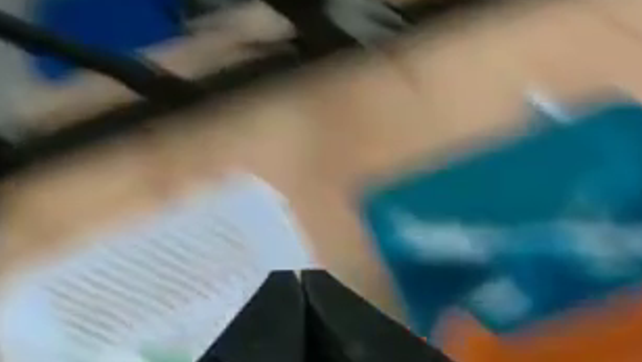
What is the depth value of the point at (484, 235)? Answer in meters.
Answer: Close to 0.443 meters.
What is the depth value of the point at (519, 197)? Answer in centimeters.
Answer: That's 46.0 centimeters.
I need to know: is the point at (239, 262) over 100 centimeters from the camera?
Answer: no
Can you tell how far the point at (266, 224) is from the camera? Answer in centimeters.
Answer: Roughly 45.3 centimeters.
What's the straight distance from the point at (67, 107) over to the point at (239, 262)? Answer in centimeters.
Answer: It comes to 35.1 centimeters.
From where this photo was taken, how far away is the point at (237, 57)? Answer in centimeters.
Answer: That's 70.0 centimeters.
